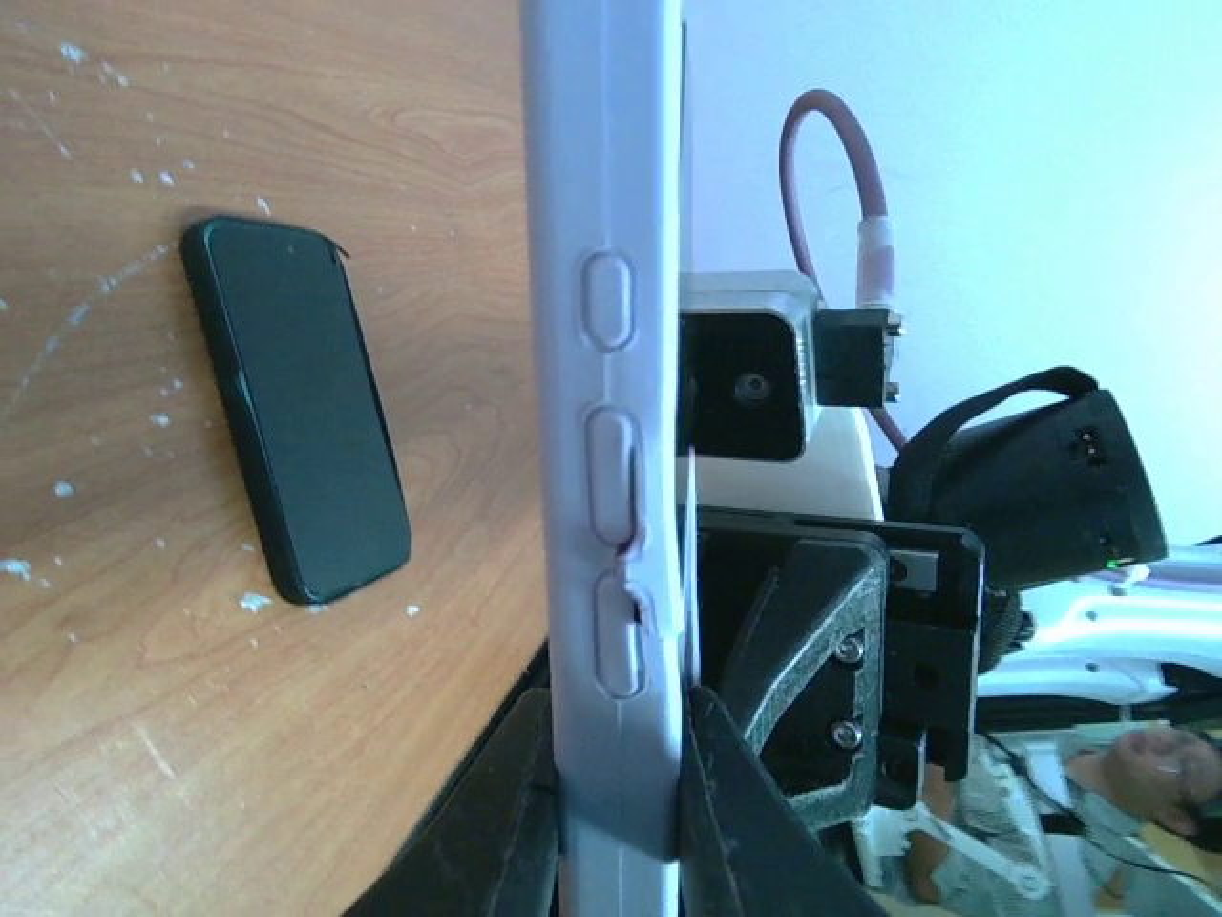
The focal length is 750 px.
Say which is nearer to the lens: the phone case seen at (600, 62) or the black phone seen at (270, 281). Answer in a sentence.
In this photo, of the phone case seen at (600, 62) and the black phone seen at (270, 281), the one closer to the camera is the phone case.
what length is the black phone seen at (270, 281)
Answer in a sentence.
In real life, the black phone seen at (270, 281) is about 5.9 in long.
